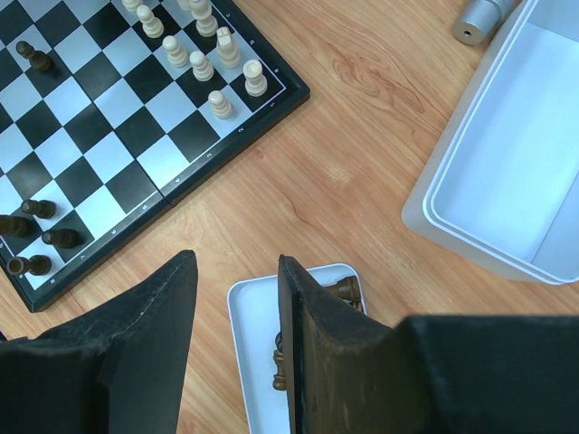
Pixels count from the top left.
Q: Would the point at (173, 411) be farther from the viewpoint than the point at (392, 52)?
[A] No [B] Yes
A: A
Q: Which is further into the scene, the point at (381, 377) or the point at (396, 199)?
[A] the point at (381, 377) [B] the point at (396, 199)
A: B
Q: Could you estimate how far the point at (385, 240) is from the camera?
[A] 161.0 centimetres [B] 53.5 centimetres [C] 30.8 centimetres [D] 92.8 centimetres
A: C
